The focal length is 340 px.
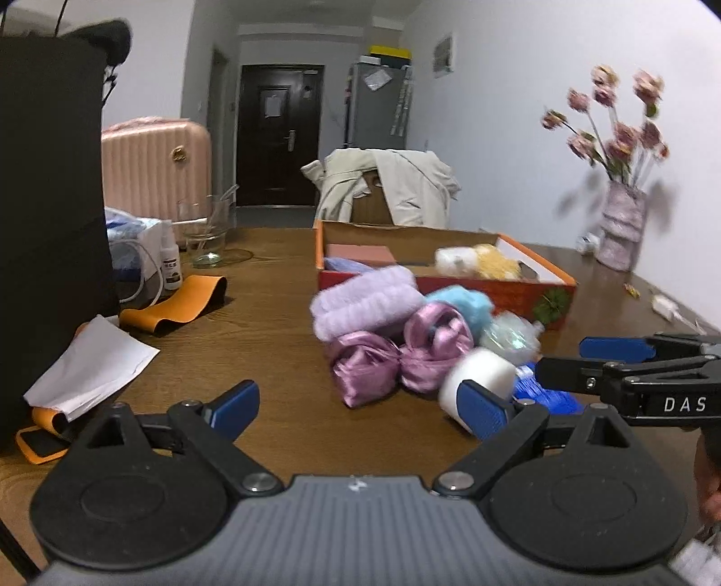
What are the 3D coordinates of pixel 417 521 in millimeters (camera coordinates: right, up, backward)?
(10, -38, -48)

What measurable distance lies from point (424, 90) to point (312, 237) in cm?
242.6

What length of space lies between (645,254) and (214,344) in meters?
1.054

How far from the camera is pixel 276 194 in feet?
14.827

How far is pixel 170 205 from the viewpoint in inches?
19.79

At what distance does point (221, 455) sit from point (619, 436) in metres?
0.104

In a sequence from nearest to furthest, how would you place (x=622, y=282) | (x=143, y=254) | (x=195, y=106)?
(x=143, y=254), (x=622, y=282), (x=195, y=106)

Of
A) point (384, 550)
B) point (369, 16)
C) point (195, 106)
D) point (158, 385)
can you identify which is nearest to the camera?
point (384, 550)

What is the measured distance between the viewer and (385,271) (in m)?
0.295

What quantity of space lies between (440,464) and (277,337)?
205 mm

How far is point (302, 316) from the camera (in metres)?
0.383

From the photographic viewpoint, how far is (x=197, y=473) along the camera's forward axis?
57mm

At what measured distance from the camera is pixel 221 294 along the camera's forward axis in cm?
39.6

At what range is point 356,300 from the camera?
0.290 metres

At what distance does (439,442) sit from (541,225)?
1.255 metres

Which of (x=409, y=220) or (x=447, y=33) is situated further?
(x=447, y=33)

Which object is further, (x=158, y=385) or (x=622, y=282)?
(x=622, y=282)

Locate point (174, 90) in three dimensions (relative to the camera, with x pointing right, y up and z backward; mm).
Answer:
(-1456, 1658, -1972)

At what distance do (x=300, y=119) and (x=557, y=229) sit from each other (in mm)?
4089

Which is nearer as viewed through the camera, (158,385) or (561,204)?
(158,385)

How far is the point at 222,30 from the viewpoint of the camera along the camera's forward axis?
2.536m

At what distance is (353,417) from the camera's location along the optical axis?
249 mm

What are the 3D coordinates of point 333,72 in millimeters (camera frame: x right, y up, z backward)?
(-359, 3156, -3873)
